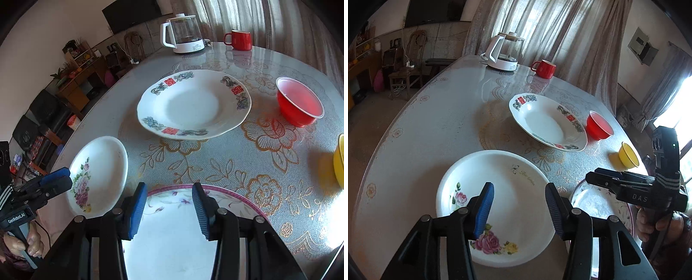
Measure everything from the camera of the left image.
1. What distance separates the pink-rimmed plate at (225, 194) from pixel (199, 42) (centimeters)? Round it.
Close to 54 cm.
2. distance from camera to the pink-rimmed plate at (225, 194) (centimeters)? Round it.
Somewhere near 12 cm.
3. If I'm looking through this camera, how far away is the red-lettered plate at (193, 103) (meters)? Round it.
Maybe 0.25 m.
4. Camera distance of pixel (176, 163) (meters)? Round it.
0.19 m from the camera.
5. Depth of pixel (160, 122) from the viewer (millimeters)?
I'd estimate 211 mm.
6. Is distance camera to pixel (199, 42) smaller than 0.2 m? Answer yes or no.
No
